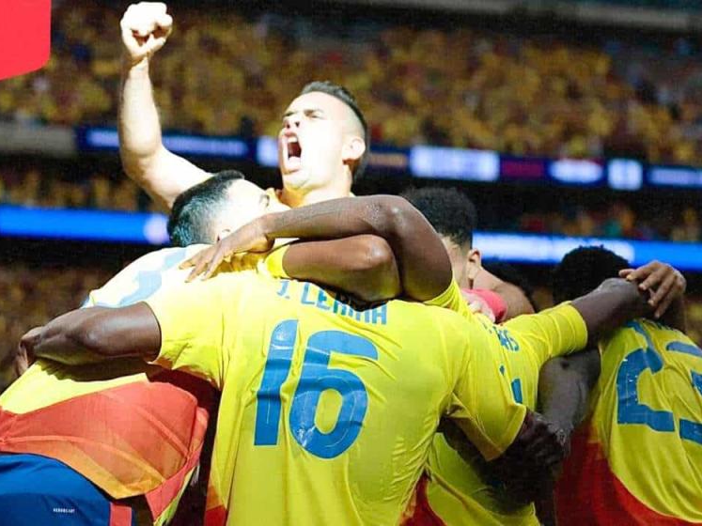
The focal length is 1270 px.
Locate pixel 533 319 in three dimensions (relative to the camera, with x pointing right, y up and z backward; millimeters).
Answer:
(469, -146, -3260)

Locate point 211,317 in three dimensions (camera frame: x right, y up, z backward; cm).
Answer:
(-30, -12, -274)

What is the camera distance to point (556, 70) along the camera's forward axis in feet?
49.5

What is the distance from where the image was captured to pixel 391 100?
46.5 feet

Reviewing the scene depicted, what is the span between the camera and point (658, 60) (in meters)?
15.3

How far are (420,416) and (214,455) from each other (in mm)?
458

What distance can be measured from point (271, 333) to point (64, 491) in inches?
21.2

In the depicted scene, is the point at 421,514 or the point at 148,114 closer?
the point at 421,514

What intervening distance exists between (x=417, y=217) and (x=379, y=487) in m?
0.60

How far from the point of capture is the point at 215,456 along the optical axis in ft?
9.12

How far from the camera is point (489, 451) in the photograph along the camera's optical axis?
118 inches

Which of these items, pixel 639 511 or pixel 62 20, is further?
pixel 62 20

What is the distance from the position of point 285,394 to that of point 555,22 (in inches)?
505

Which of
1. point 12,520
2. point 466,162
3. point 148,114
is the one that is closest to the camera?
point 12,520

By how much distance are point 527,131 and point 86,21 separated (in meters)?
5.01

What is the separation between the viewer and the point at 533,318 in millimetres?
3264

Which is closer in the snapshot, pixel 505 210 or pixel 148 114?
pixel 148 114

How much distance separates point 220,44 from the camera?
1419 cm

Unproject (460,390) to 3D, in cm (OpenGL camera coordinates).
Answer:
(25, -29, -287)

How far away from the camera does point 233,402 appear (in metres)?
2.75

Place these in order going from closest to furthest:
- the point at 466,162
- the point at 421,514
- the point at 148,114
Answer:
the point at 421,514, the point at 148,114, the point at 466,162

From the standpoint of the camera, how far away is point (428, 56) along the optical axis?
14768mm

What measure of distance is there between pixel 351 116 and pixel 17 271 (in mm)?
9160
